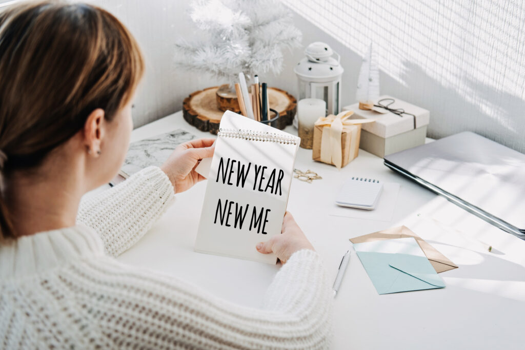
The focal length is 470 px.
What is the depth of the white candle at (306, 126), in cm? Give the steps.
Opposite edges: (311, 98), (311, 149)
True size parallel to the image plane ≈ 13.8 cm
Apparent size = 149 − 98 = 51 px
Distance from the camera = focal length × true size / apparent size = 470 × 13.8 / 51 = 127.2 cm
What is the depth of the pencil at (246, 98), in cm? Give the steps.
Opposite edges: (240, 72), (251, 119)
True size parallel to the image plane ≈ 11.5 cm
Apparent size = √((251 − 240)² + (119 − 72)²) = 48 px
Distance from the camera = focal length × true size / apparent size = 470 × 11.5 / 48 = 112.6 cm
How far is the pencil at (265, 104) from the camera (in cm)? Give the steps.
Opposite edges: (264, 82), (265, 120)
True size parallel to the image plane ≈ 9.7 cm
Apparent size = √((265 − 264)² + (120 − 82)²) = 38 px
Distance from the camera = focal length × true size / apparent size = 470 × 9.7 / 38 = 120.0 cm
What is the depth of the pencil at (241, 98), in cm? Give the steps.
Opposite edges: (236, 82), (245, 116)
True size parallel to the image plane ≈ 8.3 cm
Apparent size = √((245 − 236)² + (116 − 82)²) = 35 px
Distance from the camera = focal length × true size / apparent size = 470 × 8.3 / 35 = 111.5 cm
